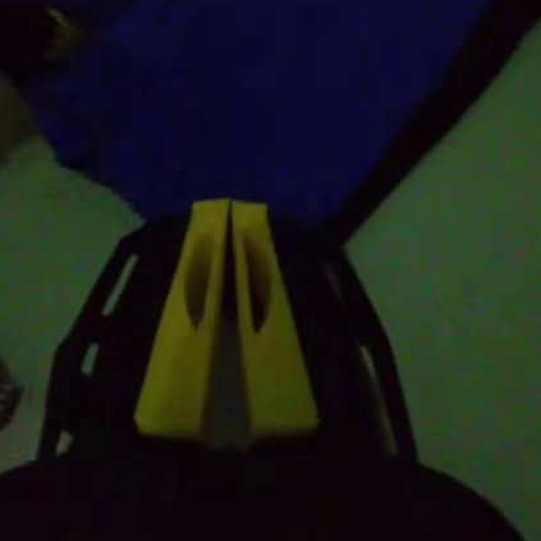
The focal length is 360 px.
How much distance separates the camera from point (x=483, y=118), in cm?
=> Around 18 centimeters.
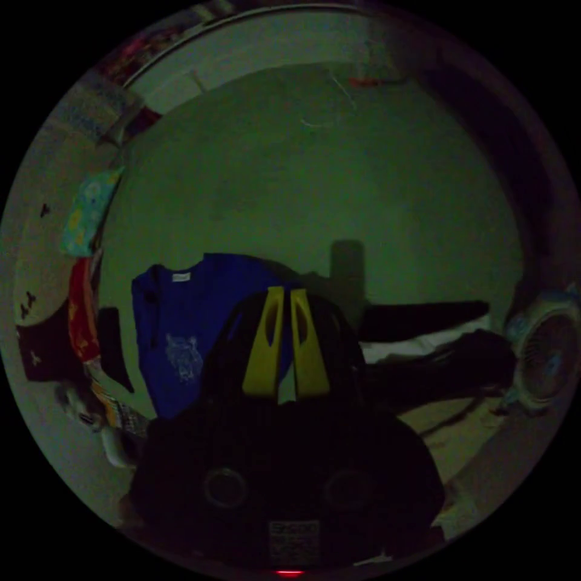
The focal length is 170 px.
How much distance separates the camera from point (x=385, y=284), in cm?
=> Around 29 centimeters.
